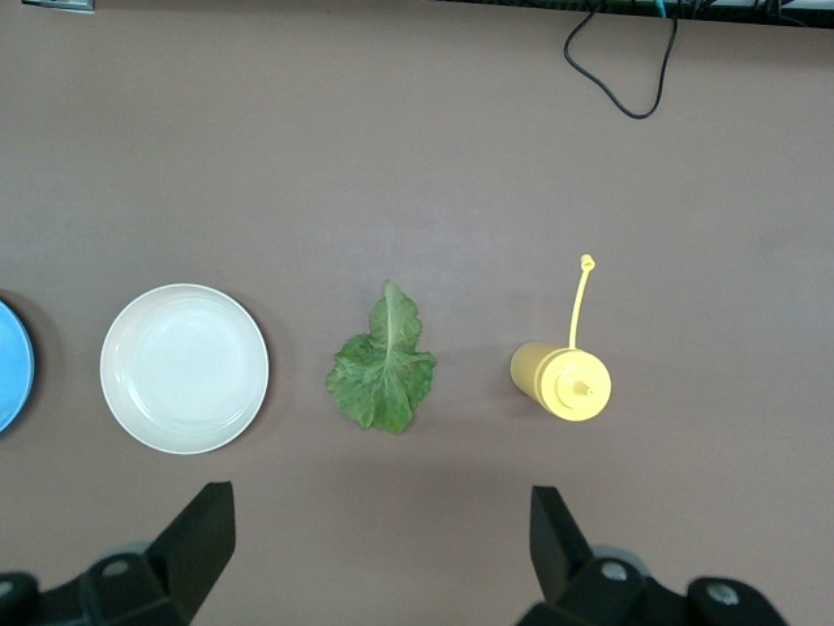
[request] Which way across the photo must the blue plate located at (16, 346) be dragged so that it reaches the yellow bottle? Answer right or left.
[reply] Right
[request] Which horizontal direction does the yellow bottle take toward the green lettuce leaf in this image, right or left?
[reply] Left
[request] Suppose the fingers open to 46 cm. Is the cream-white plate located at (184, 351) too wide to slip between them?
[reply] No
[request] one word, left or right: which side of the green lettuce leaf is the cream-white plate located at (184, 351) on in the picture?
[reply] Left
